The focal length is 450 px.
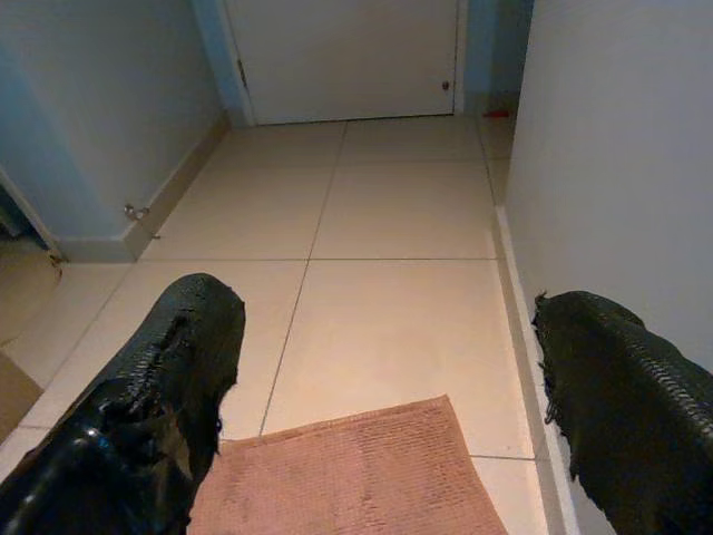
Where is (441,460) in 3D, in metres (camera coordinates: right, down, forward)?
(0.148, 0.348, 0.792)

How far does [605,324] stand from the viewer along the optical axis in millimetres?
79

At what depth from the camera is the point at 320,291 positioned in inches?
44.07

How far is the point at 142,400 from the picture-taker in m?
0.060

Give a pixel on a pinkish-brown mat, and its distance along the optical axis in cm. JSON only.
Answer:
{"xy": [357, 474], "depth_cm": 79.3}

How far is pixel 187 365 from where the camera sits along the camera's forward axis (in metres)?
0.069

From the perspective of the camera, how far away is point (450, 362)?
93.1cm

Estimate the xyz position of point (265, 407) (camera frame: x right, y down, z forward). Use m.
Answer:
(-0.184, 0.291, 0.910)

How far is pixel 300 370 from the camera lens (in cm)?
96.2

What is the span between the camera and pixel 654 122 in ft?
1.442

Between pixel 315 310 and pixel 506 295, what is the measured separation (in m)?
0.440

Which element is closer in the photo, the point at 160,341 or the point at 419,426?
the point at 160,341

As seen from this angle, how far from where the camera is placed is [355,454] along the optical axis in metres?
0.819

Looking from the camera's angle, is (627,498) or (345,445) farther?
(345,445)

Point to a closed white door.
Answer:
(347,57)

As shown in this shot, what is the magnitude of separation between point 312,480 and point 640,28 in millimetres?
797

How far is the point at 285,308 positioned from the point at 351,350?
0.691 ft

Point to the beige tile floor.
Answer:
[396,223]

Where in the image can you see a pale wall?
(607,156)

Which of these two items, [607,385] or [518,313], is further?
[518,313]

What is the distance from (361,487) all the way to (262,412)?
25.0 centimetres
